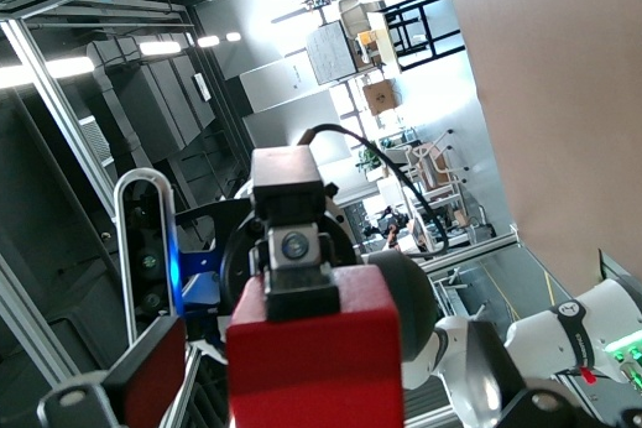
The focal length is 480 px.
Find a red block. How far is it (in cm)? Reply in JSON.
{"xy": [316, 385], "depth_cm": 13.4}
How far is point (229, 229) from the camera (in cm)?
29.3
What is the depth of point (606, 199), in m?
0.887
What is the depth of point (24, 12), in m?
1.285
